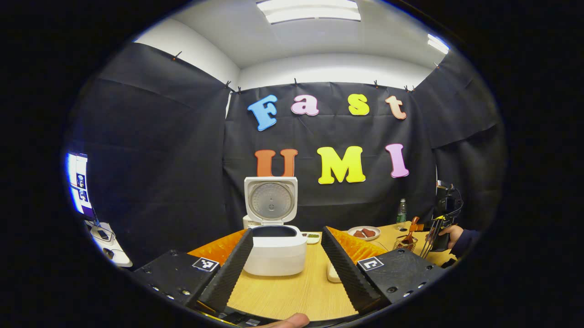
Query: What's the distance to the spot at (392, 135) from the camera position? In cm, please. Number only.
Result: 86.8
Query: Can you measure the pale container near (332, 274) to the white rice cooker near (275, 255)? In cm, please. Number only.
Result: 18.5
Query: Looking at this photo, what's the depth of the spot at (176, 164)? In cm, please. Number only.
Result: 65.8
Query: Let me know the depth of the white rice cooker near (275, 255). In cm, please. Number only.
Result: 32.0
